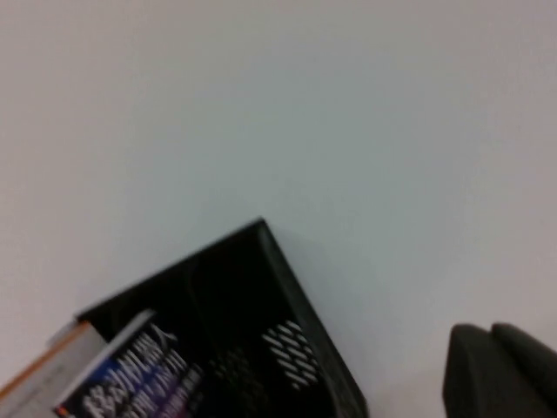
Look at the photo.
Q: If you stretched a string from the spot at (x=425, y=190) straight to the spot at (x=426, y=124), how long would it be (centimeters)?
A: around 7.1 centimeters
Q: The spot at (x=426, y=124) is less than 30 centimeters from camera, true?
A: no
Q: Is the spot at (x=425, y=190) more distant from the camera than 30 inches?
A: no
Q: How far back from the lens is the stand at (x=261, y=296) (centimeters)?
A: around 59.6 centimeters
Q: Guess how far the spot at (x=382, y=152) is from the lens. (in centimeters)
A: around 58.0 centimeters
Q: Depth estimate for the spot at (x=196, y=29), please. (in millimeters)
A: around 571 millimeters
